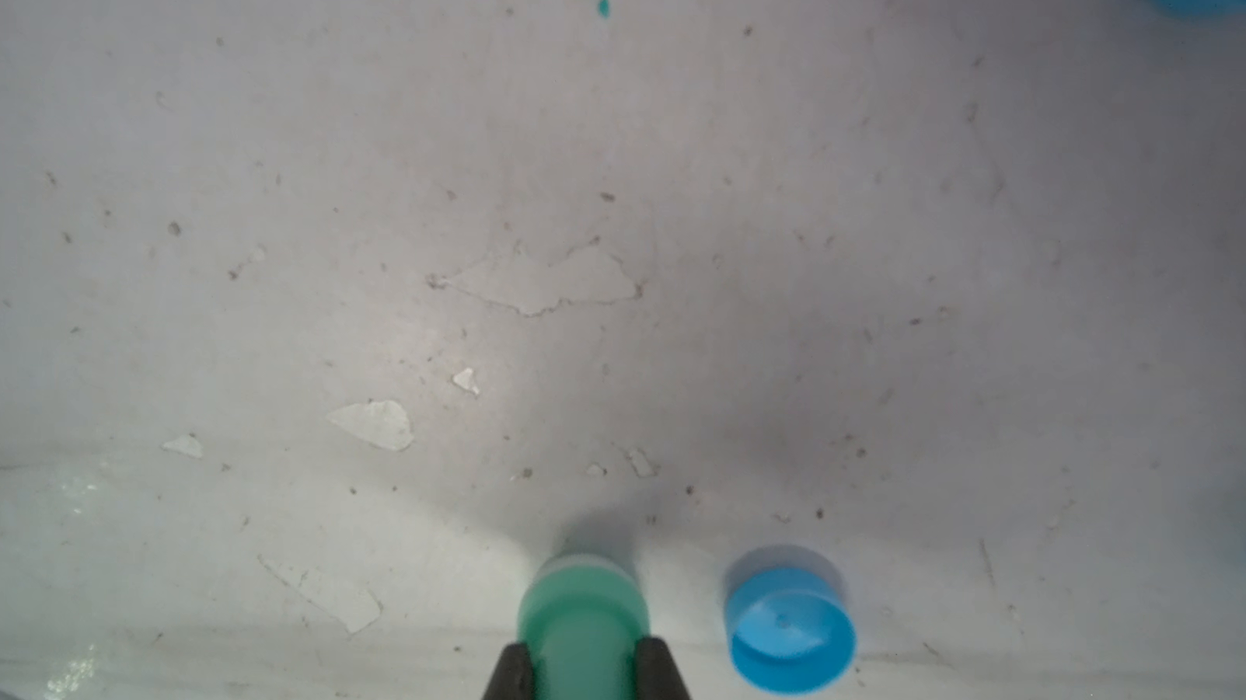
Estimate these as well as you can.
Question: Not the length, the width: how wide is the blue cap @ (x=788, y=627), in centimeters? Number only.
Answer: 2.6

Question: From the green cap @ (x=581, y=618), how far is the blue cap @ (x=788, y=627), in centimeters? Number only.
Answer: 5.2

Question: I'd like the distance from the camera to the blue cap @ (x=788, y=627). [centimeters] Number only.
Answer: 11.5

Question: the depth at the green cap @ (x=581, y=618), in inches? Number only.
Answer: 3.7

